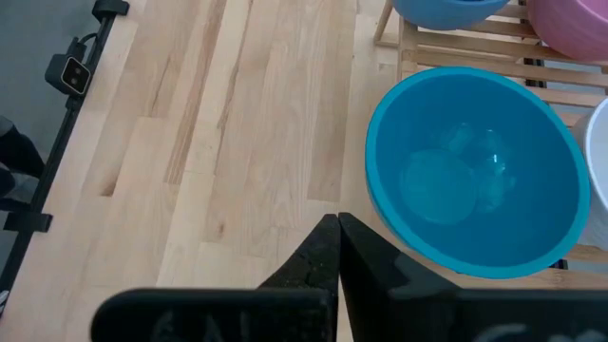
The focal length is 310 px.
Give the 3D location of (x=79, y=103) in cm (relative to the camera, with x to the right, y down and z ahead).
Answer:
(-35.7, -11.0, 48.1)

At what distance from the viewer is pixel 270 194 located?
452 millimetres

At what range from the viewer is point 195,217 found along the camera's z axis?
1.437 feet

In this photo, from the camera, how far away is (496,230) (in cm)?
23.6

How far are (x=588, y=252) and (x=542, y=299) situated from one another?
1.121 feet

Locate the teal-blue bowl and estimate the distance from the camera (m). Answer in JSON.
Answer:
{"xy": [476, 171], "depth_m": 0.270}

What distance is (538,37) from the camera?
34.0 cm

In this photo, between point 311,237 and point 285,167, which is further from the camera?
point 285,167

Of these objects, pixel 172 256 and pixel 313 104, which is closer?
pixel 172 256

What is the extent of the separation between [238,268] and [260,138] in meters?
0.195

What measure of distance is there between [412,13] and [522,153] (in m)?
0.161

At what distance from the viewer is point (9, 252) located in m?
0.418

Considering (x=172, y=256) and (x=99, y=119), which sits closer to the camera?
(x=172, y=256)

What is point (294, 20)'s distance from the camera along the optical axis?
54.7 cm

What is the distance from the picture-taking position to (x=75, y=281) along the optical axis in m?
0.407

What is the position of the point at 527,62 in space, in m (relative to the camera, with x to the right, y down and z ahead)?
(0.255, -0.126, 0.346)

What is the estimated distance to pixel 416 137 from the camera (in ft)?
0.875

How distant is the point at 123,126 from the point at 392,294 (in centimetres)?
52.4
